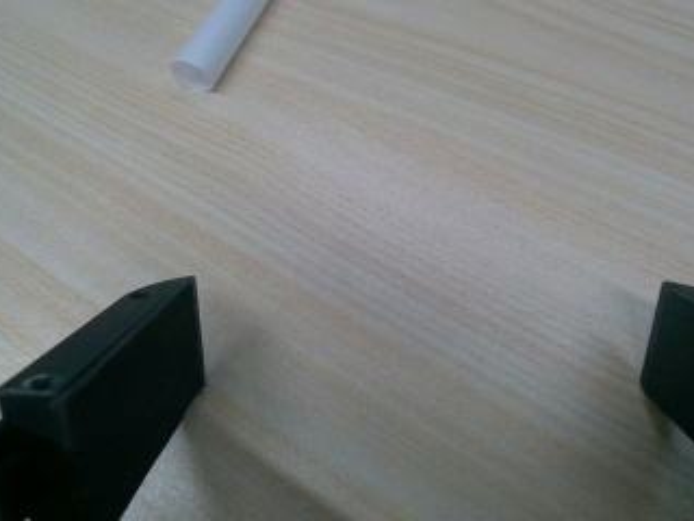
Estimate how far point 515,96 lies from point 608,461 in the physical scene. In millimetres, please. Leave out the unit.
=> 97
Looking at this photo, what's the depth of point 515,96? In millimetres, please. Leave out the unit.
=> 133
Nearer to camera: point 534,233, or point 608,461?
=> point 608,461
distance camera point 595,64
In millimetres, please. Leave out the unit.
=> 138
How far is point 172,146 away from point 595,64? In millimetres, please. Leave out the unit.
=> 126
